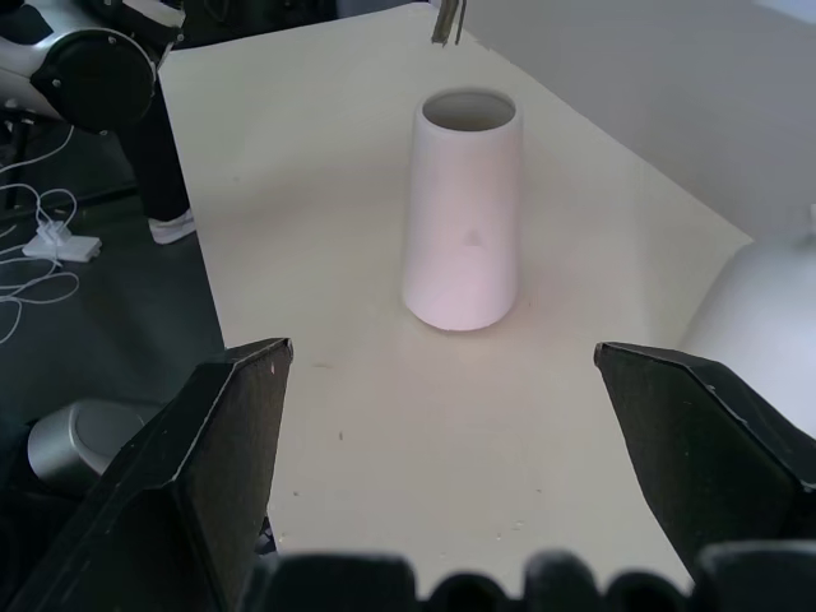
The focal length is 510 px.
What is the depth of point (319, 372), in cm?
32.8
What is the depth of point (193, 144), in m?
0.524
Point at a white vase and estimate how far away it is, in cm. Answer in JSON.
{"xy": [460, 281], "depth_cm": 30.7}
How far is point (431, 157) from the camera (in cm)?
26.0
